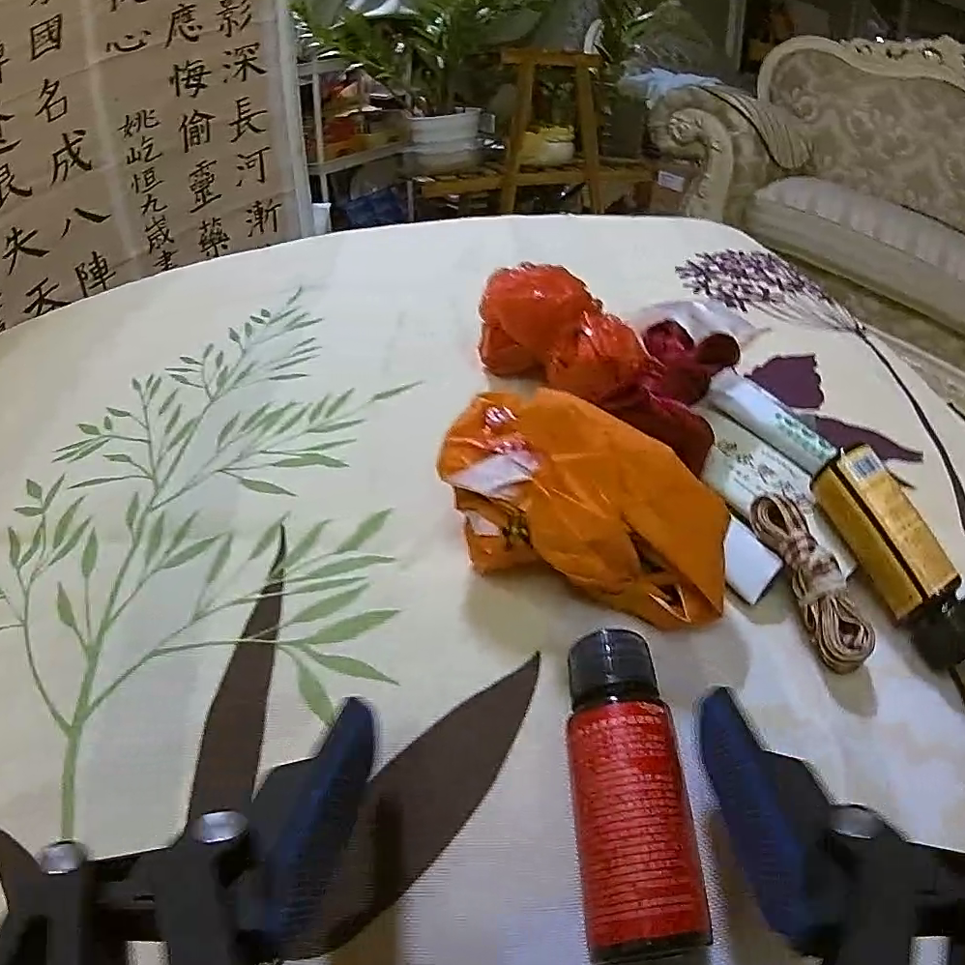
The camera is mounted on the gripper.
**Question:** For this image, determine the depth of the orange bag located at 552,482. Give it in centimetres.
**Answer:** Roughly 13.7 cm from the viewpoint.

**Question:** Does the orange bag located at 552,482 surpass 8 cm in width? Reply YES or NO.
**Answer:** NO

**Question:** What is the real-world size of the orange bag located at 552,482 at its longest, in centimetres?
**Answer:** I make the orange bag located at 552,482 about 7.6 cm.

